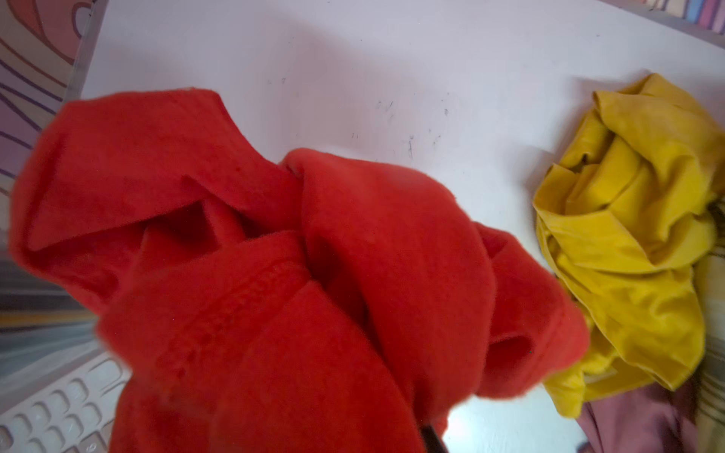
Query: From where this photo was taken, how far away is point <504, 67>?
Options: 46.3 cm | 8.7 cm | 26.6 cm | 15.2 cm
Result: 26.6 cm
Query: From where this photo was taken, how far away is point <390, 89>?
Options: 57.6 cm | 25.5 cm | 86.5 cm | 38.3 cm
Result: 25.5 cm
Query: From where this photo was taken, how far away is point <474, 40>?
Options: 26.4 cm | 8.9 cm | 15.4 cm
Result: 26.4 cm
